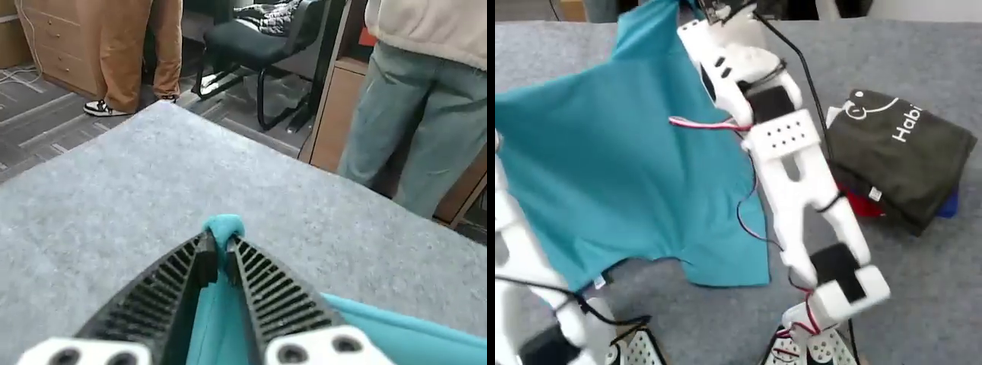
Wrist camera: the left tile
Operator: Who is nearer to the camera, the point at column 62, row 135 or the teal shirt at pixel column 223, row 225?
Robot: teal shirt at pixel column 223, row 225
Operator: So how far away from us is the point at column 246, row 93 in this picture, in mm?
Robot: 2110
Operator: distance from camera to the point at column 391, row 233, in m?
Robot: 0.401
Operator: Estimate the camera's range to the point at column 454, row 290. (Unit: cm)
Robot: 35.1
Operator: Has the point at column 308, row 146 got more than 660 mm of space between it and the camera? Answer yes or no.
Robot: yes
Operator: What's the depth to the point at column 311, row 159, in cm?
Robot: 130.3
